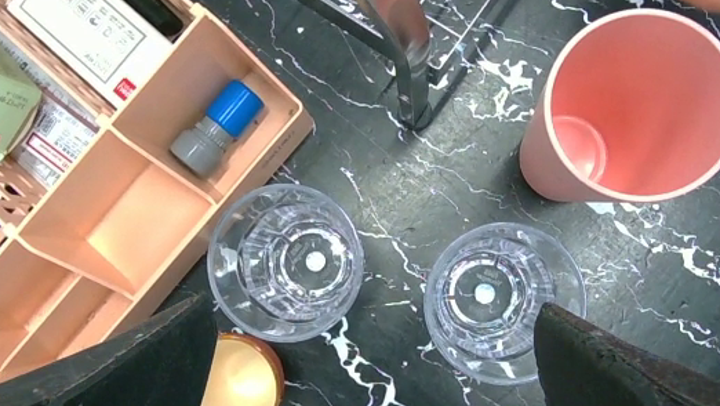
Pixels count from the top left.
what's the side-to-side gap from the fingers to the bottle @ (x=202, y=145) 11.4 cm to the left
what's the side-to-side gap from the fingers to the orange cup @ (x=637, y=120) 15.3 cm to the right
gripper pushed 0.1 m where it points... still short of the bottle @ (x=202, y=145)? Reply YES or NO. YES
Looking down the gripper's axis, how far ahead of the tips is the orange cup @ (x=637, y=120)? Approx. 17.6 cm
